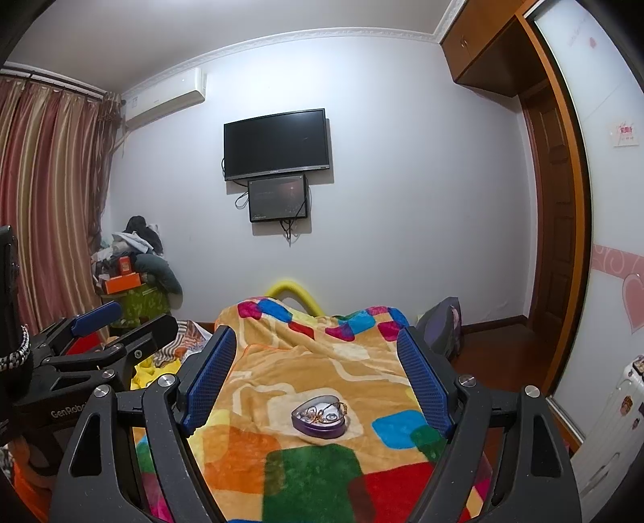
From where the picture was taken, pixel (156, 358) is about 38 inches away.
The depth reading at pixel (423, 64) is 52 inches.
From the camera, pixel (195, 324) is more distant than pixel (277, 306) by 6 inches.
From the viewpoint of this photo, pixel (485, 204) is 59 inches away.
